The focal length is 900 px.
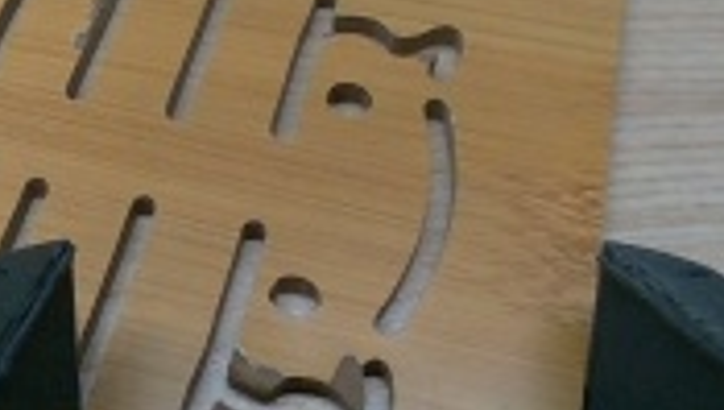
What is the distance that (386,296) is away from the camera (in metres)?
0.115

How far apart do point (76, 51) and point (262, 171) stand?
0.035 metres

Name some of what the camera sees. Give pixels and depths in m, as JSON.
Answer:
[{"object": "trivet", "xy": [502, 18], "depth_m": 0.137}]

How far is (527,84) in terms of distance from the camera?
131mm

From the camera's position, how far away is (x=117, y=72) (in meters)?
0.130

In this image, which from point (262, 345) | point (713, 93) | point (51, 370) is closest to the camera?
point (51, 370)

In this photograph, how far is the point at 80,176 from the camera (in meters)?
0.121

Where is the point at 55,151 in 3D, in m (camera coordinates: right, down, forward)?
(-0.043, -0.008, 0.123)

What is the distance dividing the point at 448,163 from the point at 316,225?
2.1 cm

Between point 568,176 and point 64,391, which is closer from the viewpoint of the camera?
point 64,391

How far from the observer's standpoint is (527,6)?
139mm

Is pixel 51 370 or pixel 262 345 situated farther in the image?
pixel 262 345

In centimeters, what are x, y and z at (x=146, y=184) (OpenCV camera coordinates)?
(-3.0, -0.3, 12.1)

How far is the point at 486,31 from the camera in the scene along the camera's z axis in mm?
136

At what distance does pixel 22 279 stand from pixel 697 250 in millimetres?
85

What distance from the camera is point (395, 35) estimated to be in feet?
0.443

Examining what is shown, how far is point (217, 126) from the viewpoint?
0.126 meters
